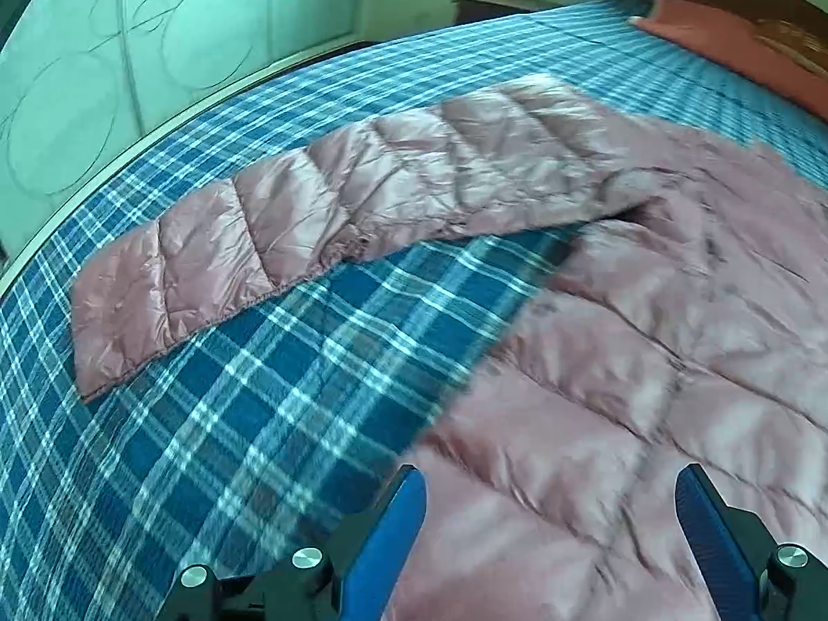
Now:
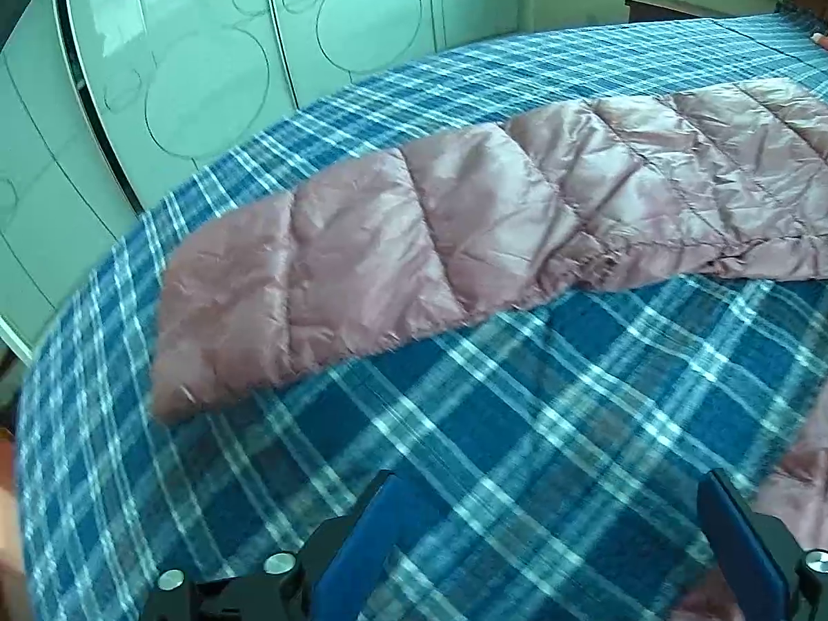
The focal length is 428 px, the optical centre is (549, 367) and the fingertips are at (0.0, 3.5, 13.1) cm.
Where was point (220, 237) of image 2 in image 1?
[111, 262]
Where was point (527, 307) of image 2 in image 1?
[313, 278]
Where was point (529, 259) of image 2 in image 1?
[313, 247]
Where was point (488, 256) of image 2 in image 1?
[287, 249]
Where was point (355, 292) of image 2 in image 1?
[208, 284]
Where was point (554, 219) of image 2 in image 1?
[332, 217]
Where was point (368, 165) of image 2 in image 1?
[210, 193]
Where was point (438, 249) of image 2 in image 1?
[257, 249]
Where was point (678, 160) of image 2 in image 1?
[431, 159]
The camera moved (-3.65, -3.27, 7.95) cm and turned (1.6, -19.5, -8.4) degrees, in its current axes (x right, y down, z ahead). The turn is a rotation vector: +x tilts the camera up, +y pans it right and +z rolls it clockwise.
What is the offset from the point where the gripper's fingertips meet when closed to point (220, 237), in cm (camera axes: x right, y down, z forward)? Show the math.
In image 1: (111, 262)
Lens distortion: too large to triangulate
Estimated depth ≈ 15.4 cm
Right of the camera ≈ -15.9 cm
Down from the camera ≈ -6.3 cm
Offset = (right, down, depth) - fingertips = (-15.9, -6.3, 15.4) - (0.0, 3.5, 13.1) = (-15.9, -9.8, 2.3) cm
Is that point where the fingertips would close? no
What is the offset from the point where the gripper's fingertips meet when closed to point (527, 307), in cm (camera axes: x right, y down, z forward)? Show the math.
In image 1: (313, 278)
Lens distortion: too large to triangulate
Estimated depth ≈ 15.4 cm
Right of the camera = (x - centre x) * depth / focal length = (527 - 549) * 15.4 / 428 = -0.8 cm
Down from the camera = (y - centre y) * depth / focal length = (307 - 367) * 15.4 / 428 = -2.2 cm
Offset = (right, down, depth) - fingertips = (-0.8, -2.2, 15.4) - (0.0, 3.5, 13.1) = (-0.8, -5.7, 2.3) cm
Is that point where the fingertips would close? no
